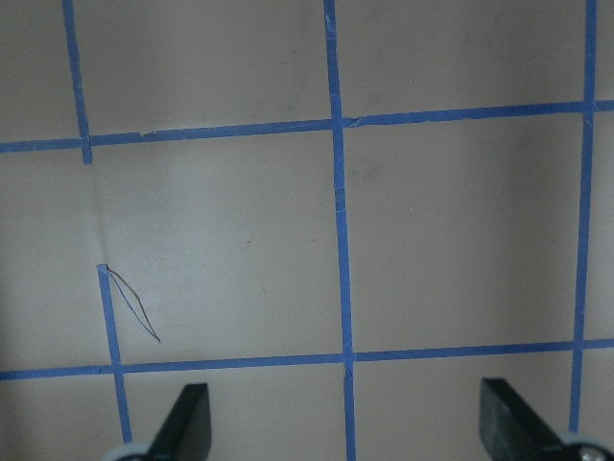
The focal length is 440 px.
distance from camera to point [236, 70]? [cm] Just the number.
41.9
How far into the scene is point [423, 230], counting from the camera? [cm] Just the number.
44.3
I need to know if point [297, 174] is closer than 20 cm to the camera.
No
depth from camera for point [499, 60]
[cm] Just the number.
41.4
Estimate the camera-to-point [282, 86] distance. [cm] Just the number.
42.1
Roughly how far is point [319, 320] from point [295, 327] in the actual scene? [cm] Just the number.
2.6
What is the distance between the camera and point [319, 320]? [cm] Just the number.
46.1
